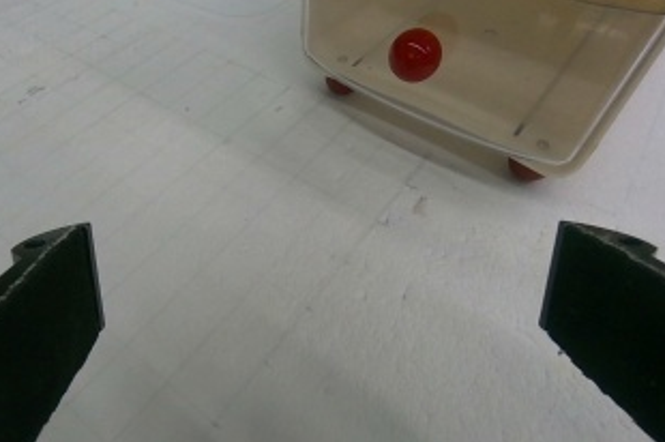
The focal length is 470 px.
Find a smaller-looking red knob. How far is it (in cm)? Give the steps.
Location: (412, 48)
Edges: (415, 28), (415, 80)
Apparent size = 80 - 28 = 52 px
Actual size: about 1.6 cm
Depth = focal length * actual size / apparent size = 470 * 1.6 / 52 = 14.5 cm
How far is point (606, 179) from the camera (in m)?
0.191
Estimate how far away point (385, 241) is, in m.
0.175
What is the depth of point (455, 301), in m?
0.159
